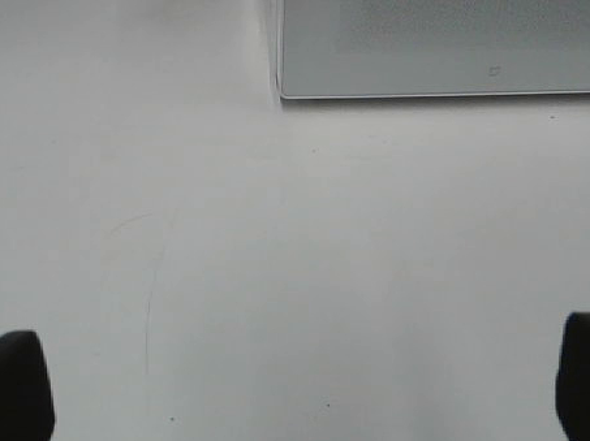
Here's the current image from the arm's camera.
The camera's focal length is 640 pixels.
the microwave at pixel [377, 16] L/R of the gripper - Right
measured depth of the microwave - 48.5 centimetres
